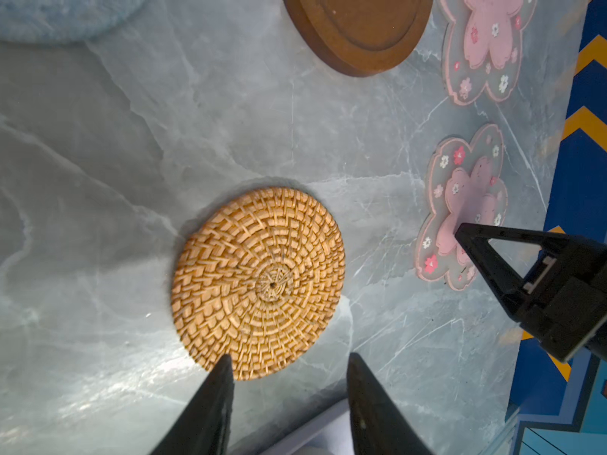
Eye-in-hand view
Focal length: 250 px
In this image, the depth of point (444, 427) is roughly 34 cm.
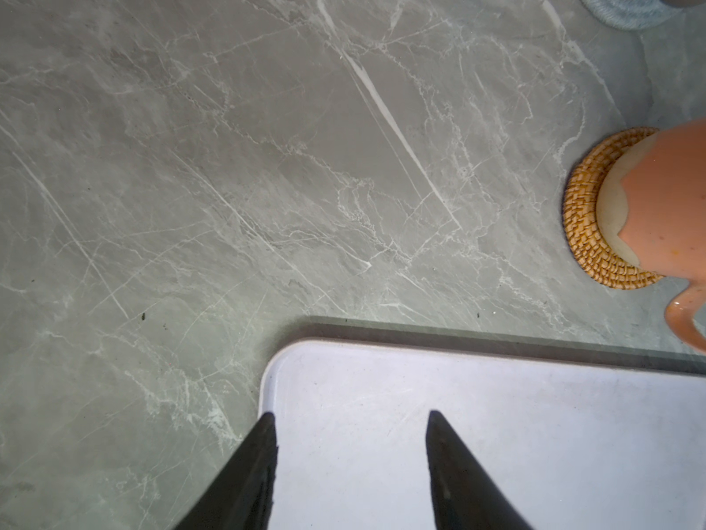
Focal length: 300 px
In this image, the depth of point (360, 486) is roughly 23 cm.
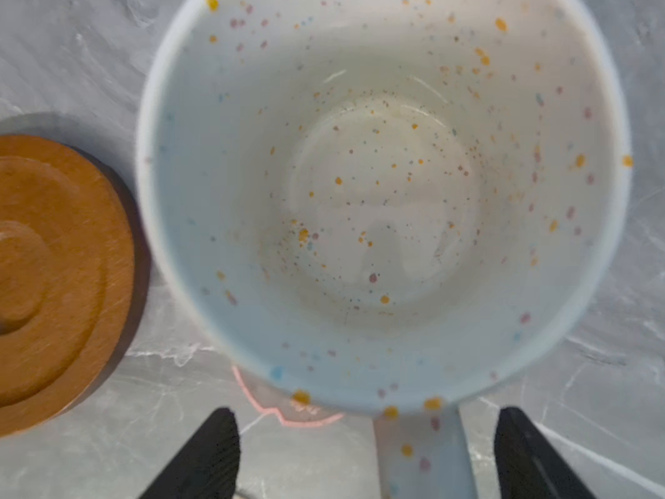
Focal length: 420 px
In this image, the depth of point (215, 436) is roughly 9 cm.
